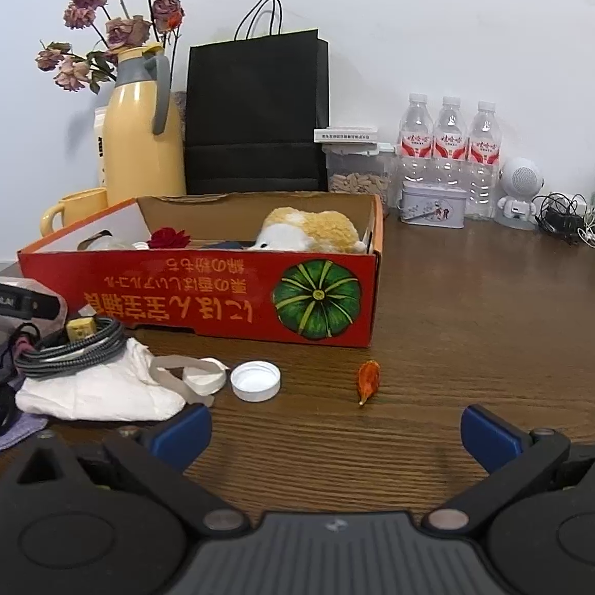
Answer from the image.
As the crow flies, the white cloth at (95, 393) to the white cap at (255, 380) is 9.7 cm.
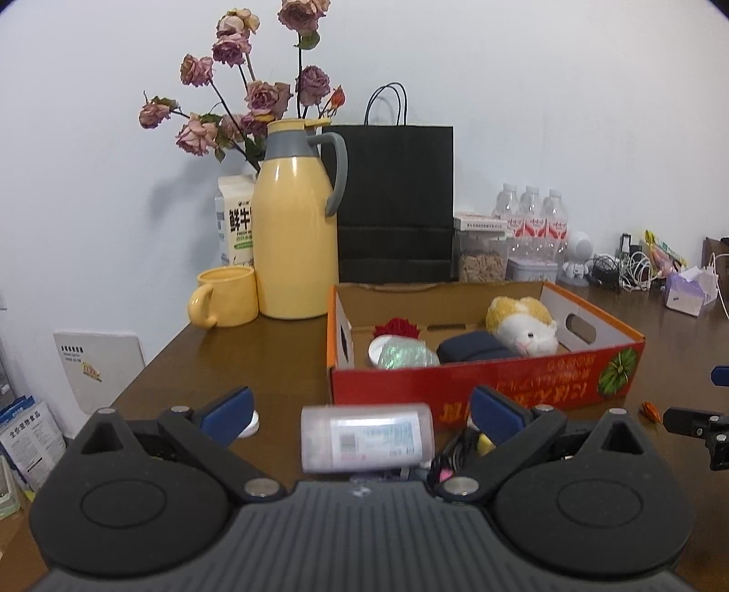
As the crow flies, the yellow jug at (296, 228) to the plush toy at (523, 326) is 33.8 cm.
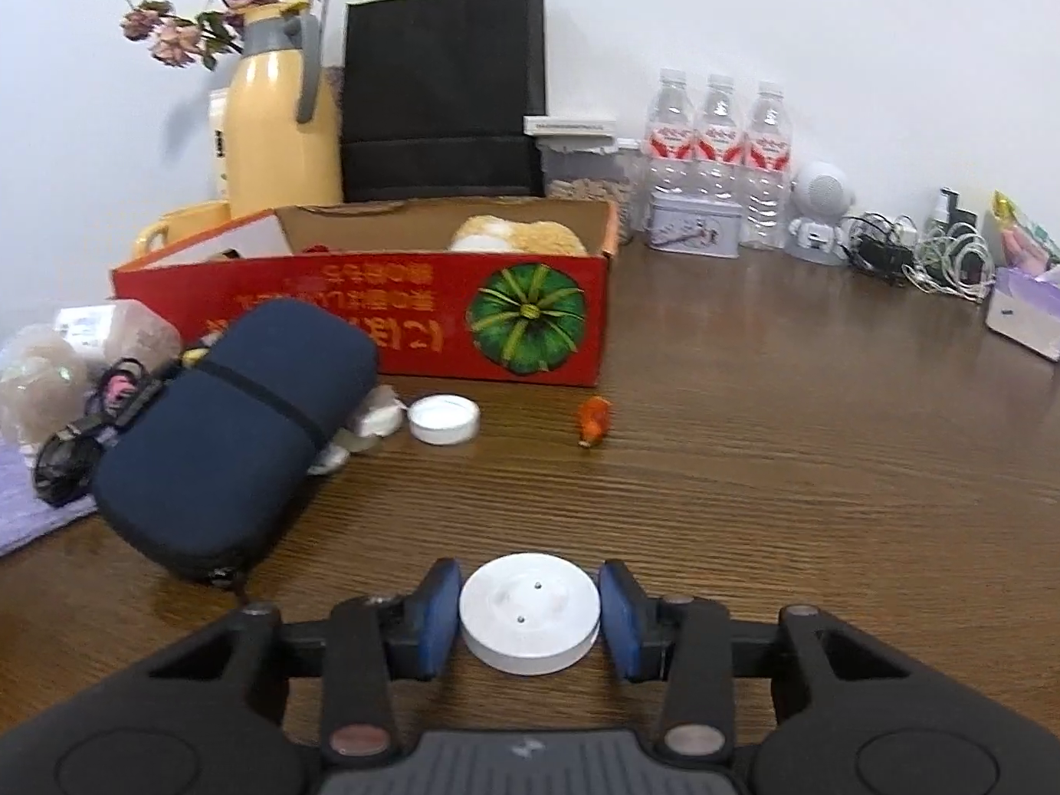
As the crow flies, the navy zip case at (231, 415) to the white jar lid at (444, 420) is 9.3 cm.
